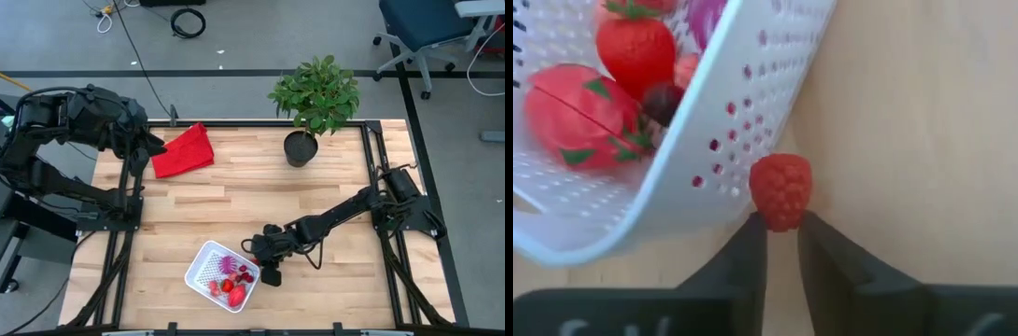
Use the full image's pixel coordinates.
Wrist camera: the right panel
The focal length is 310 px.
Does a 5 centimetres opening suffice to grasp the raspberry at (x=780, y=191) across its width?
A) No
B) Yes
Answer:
B
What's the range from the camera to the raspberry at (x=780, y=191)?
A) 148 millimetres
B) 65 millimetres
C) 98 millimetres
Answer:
C
